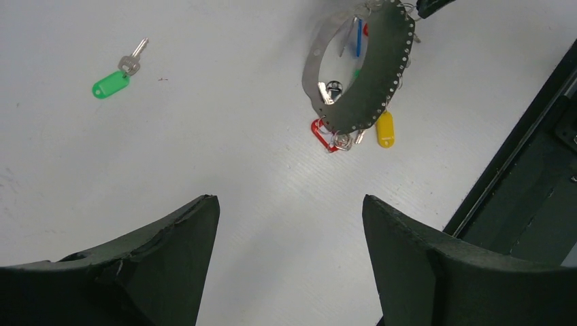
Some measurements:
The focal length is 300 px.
- Should a stitched panorama frame go on the right or left edge to reveal more space on the side of the gripper opposite the yellow tag at pixel (386, 130)?
- Left.
- If the arm swaps the places of the green tag at pixel (110, 84) and the red tag at pixel (324, 133), which way does the green tag at pixel (110, 84) travel in the image, right or left?
- Right.
- Would 'it's to the left of the red tag at pixel (324, 133)' be a correct hint for locating the green tag at pixel (110, 84) in this photo?
- Yes.
- Of two statements, 'the yellow tag at pixel (386, 130) is left of the centre' and 'the yellow tag at pixel (386, 130) is right of the centre', which is false, the second or the first?
- The first.
